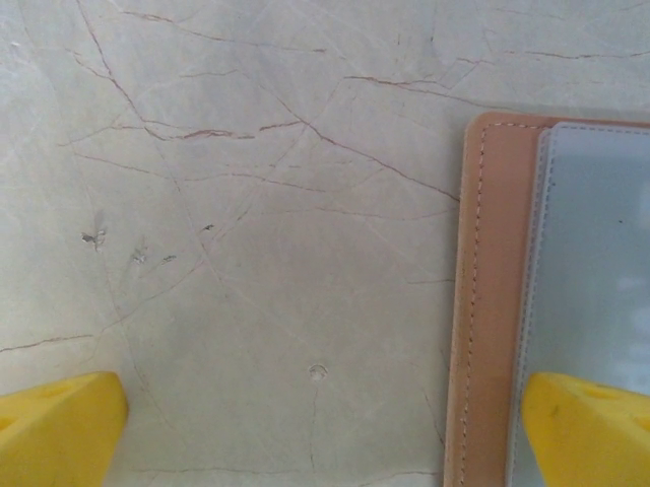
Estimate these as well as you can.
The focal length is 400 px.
[request] What's the straight distance from the spot at pixel (353, 113) over to the spot at pixel (348, 135), in millimeters? Roughly is fine. Answer in JSON.
[reply] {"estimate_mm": 6}
[request] What's the straight distance from the spot at pixel (433, 381) over to the spot at pixel (349, 129), in millimeters? Roughly is fine. Answer in JSON.
[reply] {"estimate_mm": 66}
[request] What's the straight distance from the spot at pixel (576, 296) over to the spot at pixel (356, 308), in millimeters? Roughly is fine. Answer in JSON.
[reply] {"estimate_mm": 52}
[request] Tell me the distance from the camera to the spot at pixel (349, 129). Report lengths in millimeters. Roughly is fine. Answer in JSON.
[reply] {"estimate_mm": 96}
[request] Range to the spot at pixel (602, 381), in millimeters? Roughly is fine. Answer in JSON.
[reply] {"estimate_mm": 97}
